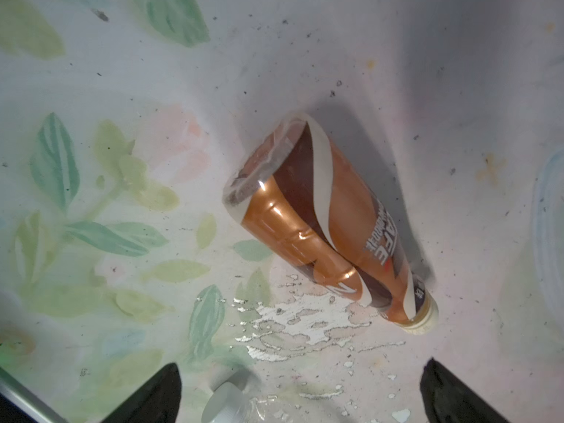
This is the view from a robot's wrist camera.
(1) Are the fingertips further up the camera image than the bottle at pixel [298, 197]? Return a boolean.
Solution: False
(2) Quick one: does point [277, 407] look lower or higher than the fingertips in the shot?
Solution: Lower
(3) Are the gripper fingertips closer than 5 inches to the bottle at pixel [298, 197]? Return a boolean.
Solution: True
